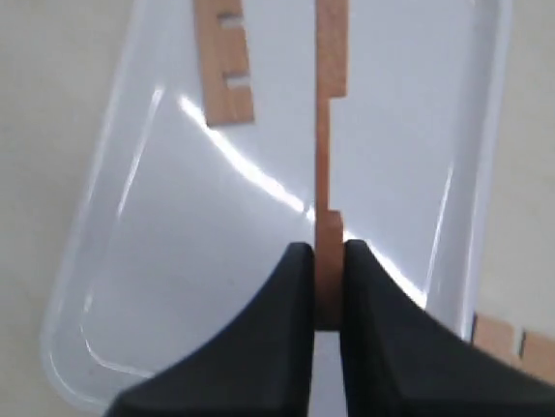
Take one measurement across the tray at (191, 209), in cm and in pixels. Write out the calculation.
Actual size: about 19.8 cm
Opposite edges: (95, 159), (485, 208)
Size in pixels = sqrt((485 - 95)^2 + (208 - 159)^2) = 393 px
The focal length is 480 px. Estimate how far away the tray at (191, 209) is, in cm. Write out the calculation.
Depth = focal length * actual size / size in pixels = 480 * 19.8 / 393 = 24.2 cm
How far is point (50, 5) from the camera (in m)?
0.263
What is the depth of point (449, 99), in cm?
25.5
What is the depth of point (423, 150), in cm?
24.9
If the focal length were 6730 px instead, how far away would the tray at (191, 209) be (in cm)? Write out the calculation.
Depth = focal length * actual size / size in pixels = 6730 * 19.8 / 393 = 339.1 cm
